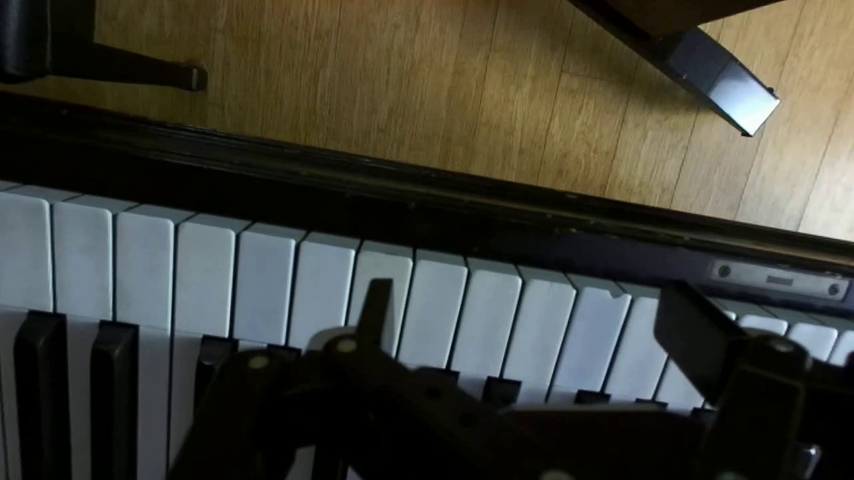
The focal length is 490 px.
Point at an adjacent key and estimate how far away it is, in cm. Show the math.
Position in the image: (547, 301)
Edge pixels: (511, 333), (561, 341)
Size in the image = sqrt((561 - 511)^2 + (341 - 333)^2) = 51 px
Real size: about 2.2 cm
Depth = focal length * real size / size in the image = 490 * 2.2 / 51 = 21.1 cm
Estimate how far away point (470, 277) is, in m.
0.201
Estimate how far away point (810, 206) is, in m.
0.968
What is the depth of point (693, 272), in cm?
22.2
